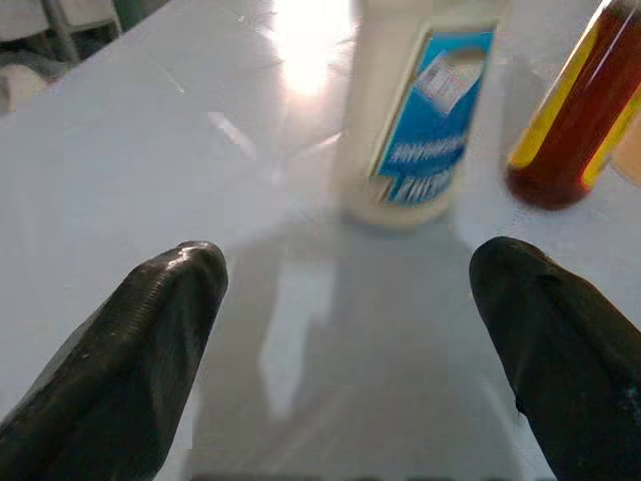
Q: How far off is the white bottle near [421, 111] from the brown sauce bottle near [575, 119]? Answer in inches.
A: 3.1 inches
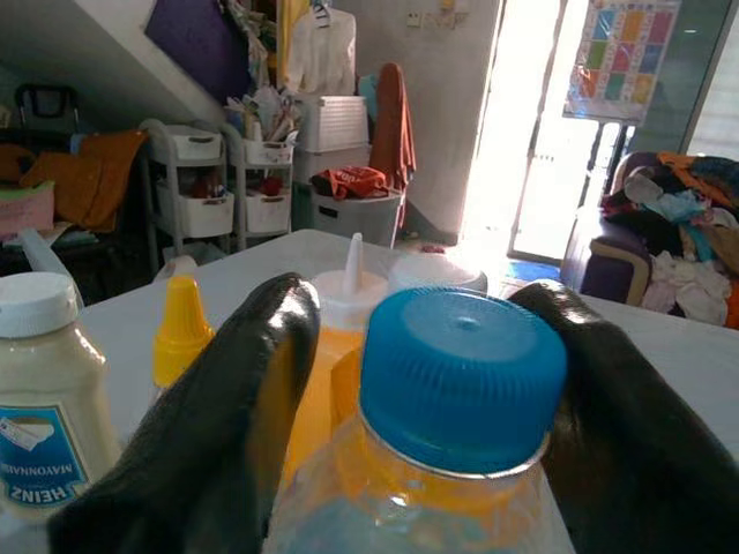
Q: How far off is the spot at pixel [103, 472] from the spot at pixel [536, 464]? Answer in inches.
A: 11.2 inches
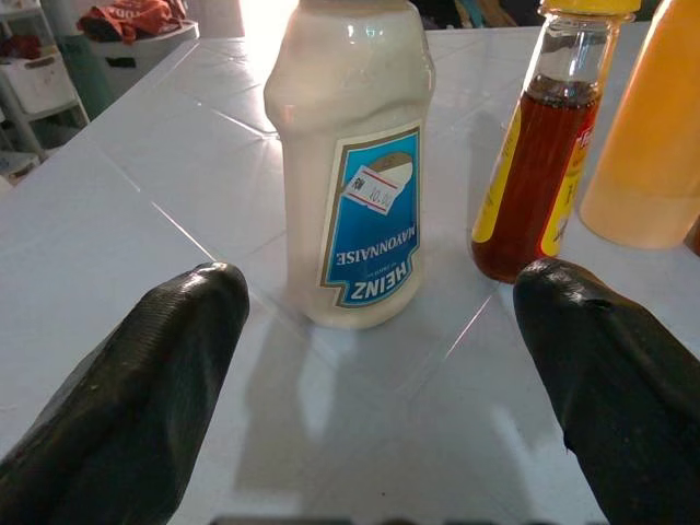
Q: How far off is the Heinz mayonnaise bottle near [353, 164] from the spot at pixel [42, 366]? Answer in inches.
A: 6.2 inches
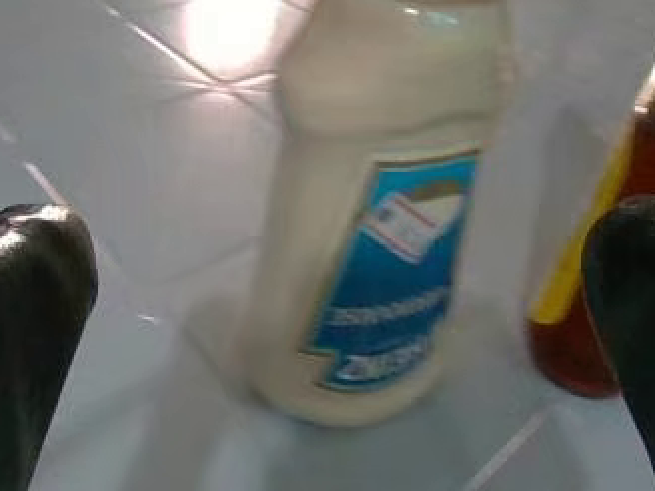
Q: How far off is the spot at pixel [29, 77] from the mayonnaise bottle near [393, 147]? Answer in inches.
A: 11.1 inches
